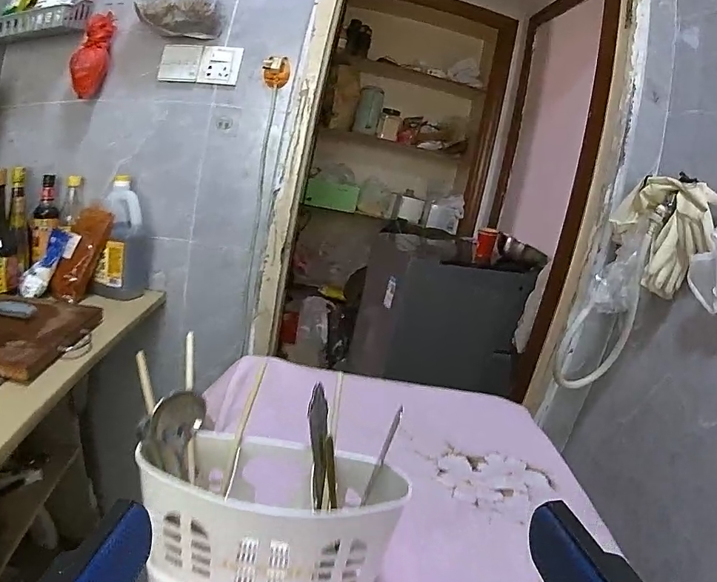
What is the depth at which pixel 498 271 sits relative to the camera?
139.4 centimetres

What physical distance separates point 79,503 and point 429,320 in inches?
45.19

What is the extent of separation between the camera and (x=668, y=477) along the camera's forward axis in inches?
27.72

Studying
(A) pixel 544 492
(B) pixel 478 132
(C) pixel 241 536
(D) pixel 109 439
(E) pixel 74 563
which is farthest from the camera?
(B) pixel 478 132

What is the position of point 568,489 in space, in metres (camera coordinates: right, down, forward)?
(0.294, 0.259, 0.536)

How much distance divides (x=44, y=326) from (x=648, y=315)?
119.3 cm

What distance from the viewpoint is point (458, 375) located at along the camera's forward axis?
1.459 meters

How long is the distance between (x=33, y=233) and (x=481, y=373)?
4.471 ft

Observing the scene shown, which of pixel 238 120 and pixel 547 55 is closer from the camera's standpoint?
pixel 238 120

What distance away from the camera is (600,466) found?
3.054 ft

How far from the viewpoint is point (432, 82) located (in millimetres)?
2114

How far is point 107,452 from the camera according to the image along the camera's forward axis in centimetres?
101.9

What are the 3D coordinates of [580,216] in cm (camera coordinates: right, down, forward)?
(54.9, -20.5, 103.8)

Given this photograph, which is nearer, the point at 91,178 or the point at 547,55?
the point at 91,178

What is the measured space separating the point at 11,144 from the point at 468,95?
2.013m

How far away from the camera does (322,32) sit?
848 millimetres

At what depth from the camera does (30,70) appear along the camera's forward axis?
77.8cm

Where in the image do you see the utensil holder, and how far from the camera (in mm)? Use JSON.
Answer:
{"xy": [275, 539], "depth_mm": 251}
